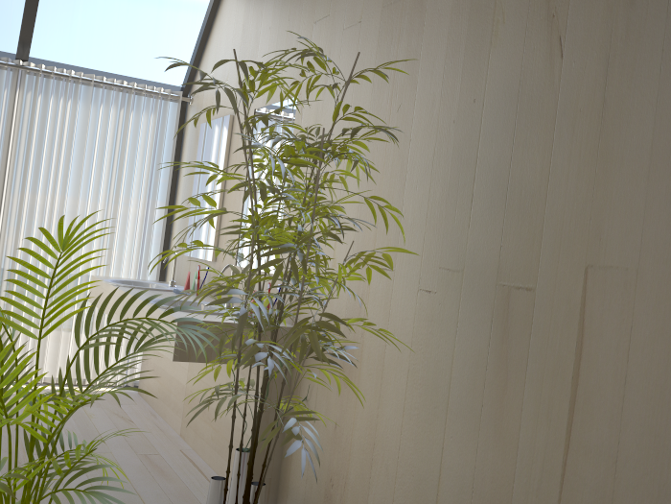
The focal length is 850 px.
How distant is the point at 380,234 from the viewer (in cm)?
312

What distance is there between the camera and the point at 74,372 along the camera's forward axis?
5.80 meters

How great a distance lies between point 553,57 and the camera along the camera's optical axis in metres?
2.28

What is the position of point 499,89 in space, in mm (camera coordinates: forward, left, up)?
(2505, -491, 484)

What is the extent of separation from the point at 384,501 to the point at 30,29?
407 centimetres

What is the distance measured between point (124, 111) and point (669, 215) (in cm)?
468

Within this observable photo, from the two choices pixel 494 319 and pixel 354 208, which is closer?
pixel 494 319

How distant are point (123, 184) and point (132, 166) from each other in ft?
0.46

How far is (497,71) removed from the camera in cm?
253

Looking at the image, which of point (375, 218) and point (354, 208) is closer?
point (375, 218)

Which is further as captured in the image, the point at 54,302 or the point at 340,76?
the point at 340,76

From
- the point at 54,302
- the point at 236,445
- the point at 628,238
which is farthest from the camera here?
the point at 236,445

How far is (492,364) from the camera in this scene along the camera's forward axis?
7.85 ft

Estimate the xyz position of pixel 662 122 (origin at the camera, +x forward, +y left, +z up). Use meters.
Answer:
(1.89, -0.74, 0.29)

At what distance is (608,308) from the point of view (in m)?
1.99

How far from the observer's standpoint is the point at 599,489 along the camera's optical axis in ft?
6.40

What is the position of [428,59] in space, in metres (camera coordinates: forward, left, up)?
(2.93, -0.32, 0.67)

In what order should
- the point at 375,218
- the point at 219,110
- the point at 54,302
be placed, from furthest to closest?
the point at 219,110
the point at 375,218
the point at 54,302

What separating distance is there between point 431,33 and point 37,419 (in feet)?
5.78

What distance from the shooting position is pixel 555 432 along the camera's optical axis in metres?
2.11

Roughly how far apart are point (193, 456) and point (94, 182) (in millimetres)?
2268

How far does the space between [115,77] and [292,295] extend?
13.0ft

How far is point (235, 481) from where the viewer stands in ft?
11.2
